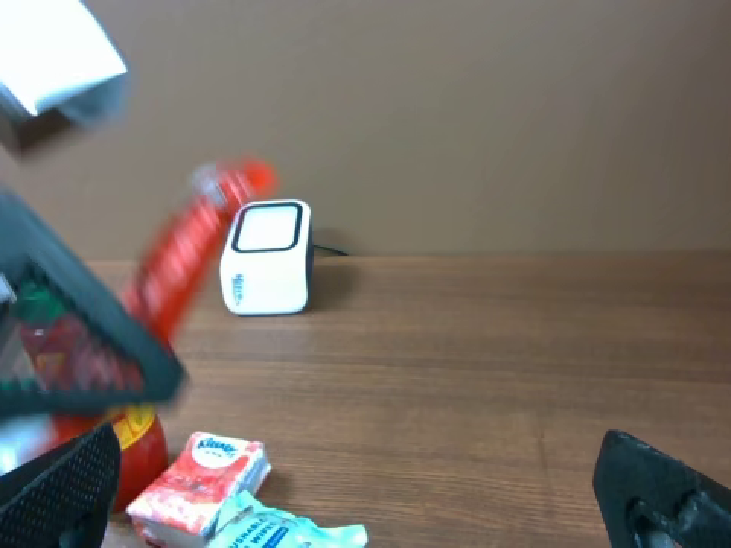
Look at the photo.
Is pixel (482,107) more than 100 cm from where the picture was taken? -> no
